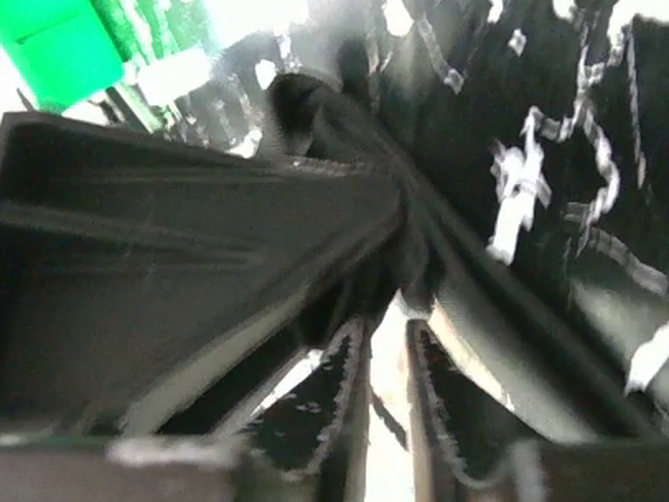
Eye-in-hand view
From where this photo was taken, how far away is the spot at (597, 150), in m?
Approximately 0.088 meters.
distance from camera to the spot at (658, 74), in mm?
Approximately 72 millimeters.
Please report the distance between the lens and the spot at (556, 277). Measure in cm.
Approximately 11.7 centimeters.
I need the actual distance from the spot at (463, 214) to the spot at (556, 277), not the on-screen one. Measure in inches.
Approximately 1.0 inches.
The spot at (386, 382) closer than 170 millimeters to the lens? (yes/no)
No.
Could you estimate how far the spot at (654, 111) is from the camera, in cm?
Approximately 7.5 centimeters.
